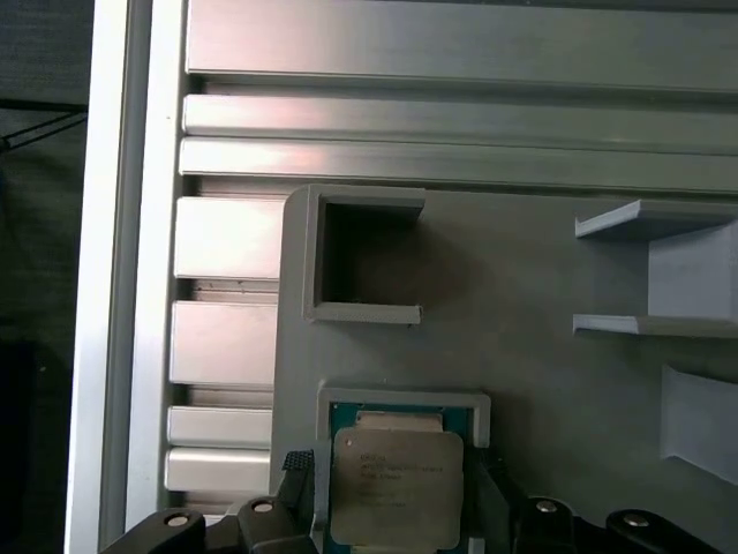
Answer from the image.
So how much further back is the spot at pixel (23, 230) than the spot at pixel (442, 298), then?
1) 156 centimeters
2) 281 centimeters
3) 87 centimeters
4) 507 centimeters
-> 3) 87 centimeters
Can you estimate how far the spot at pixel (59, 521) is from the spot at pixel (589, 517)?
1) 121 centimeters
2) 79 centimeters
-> 1) 121 centimeters
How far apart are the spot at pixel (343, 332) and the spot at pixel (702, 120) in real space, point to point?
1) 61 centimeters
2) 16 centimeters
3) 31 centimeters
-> 2) 16 centimeters
